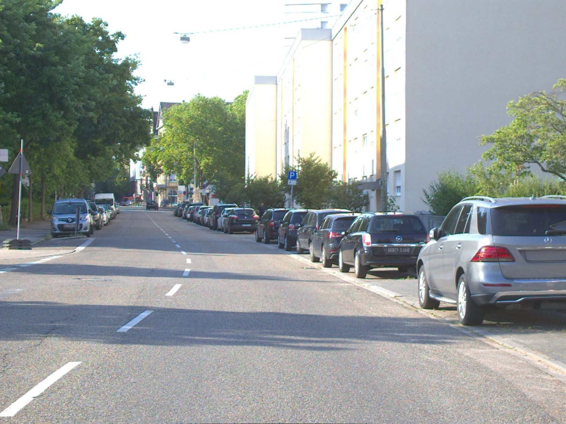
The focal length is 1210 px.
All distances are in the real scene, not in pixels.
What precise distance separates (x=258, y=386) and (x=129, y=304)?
842 cm

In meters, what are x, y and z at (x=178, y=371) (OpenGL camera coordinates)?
(-0.97, -1.46, -11.15)

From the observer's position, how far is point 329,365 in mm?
12029

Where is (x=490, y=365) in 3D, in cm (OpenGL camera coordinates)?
(215, -158, -1260)

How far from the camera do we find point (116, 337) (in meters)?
14.0

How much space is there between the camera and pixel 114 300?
63.6 feet

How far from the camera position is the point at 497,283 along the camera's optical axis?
615 inches

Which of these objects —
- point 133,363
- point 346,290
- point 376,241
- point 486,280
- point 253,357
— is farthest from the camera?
point 376,241

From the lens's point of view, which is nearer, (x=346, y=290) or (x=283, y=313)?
(x=283, y=313)

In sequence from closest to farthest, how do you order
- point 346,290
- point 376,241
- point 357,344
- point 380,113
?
point 357,344 → point 346,290 → point 376,241 → point 380,113

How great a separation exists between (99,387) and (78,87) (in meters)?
34.8

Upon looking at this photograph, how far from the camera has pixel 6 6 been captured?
4277 centimetres

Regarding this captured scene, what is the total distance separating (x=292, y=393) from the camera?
33.0 ft

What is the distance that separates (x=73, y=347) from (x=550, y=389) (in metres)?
5.13

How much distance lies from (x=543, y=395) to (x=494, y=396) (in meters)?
0.47

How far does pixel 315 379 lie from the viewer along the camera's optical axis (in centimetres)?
1101

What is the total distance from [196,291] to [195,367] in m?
10.2

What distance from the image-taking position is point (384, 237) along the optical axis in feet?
88.2

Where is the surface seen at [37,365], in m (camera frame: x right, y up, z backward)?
(-2.32, -1.44, -11.45)

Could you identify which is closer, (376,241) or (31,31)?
(376,241)

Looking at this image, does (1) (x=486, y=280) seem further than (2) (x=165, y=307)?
No

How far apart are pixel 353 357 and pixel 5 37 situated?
31.3 metres

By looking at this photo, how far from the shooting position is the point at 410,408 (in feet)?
31.2
